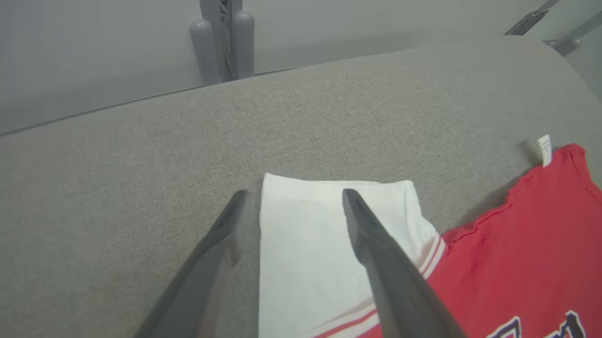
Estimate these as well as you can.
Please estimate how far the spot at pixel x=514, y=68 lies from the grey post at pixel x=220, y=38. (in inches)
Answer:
Looks like 18.7 in.
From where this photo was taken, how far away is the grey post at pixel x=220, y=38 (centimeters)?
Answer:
I'd estimate 41.2 cm.
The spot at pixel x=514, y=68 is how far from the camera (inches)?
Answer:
The camera is 12.7 in from the spot at pixel x=514, y=68.
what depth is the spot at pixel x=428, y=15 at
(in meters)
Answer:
Roughly 0.552 m from the viewpoint.
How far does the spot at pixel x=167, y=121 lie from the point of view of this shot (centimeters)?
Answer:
The spot at pixel x=167, y=121 sits about 18.9 cm away.
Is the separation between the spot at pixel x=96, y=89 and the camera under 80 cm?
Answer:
yes
